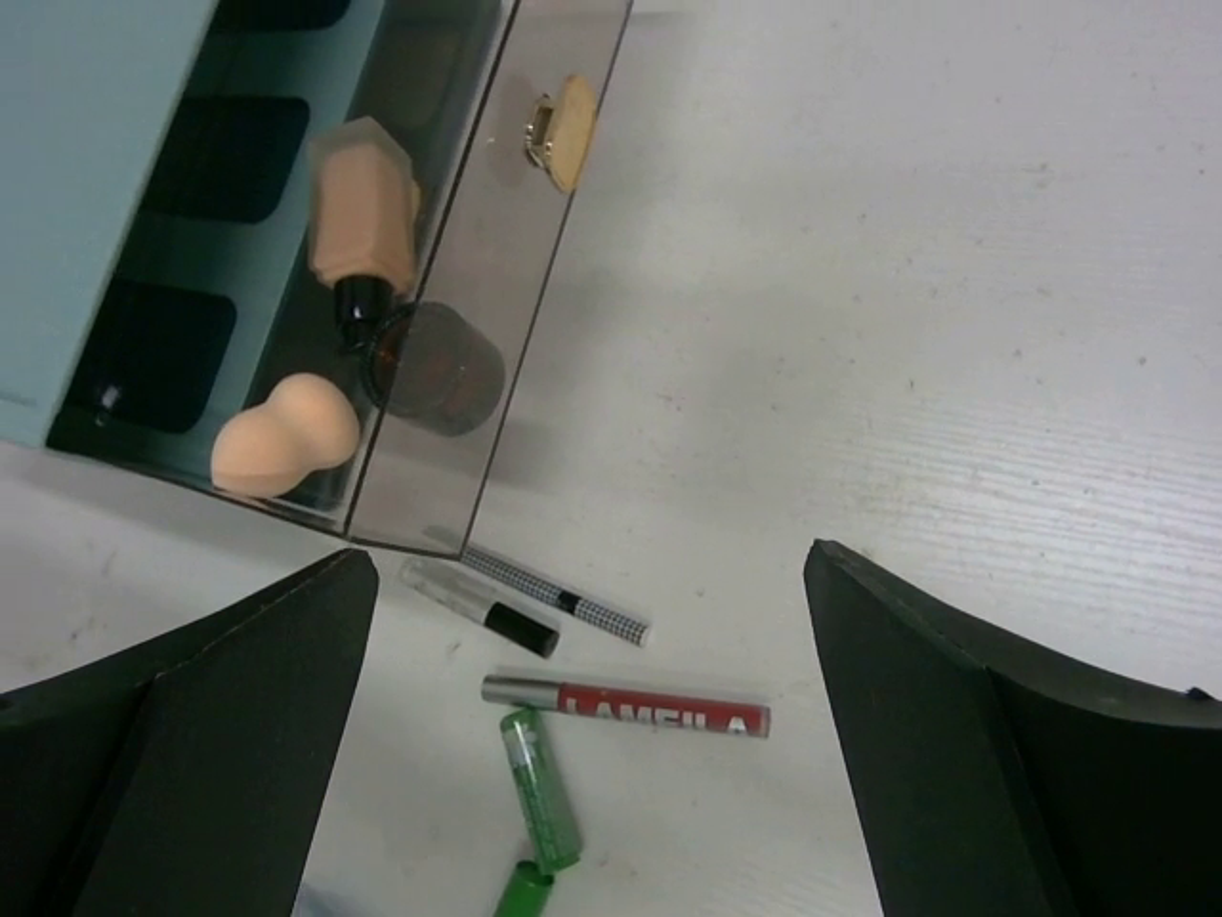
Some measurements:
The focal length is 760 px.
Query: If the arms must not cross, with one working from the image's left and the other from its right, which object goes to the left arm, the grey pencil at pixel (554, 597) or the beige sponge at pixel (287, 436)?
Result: the beige sponge
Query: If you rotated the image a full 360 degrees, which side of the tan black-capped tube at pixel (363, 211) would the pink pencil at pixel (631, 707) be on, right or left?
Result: right
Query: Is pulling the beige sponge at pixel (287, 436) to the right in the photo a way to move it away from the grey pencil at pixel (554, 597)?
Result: no
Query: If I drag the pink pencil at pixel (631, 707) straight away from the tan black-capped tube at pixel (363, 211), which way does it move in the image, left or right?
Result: right
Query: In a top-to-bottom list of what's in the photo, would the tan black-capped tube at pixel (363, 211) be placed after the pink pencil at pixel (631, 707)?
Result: no
